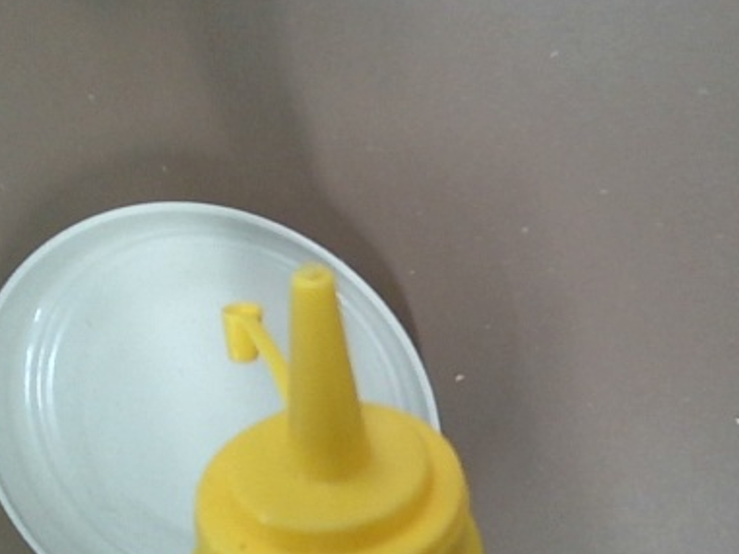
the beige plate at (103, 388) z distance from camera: 327 mm
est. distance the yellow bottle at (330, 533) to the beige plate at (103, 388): 257 mm
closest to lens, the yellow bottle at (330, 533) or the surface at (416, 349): the yellow bottle at (330, 533)
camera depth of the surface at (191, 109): 296 mm
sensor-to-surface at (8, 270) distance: 326 mm
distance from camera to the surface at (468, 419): 313 mm
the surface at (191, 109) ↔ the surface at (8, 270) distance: 108 mm
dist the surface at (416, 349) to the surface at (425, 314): 15 mm
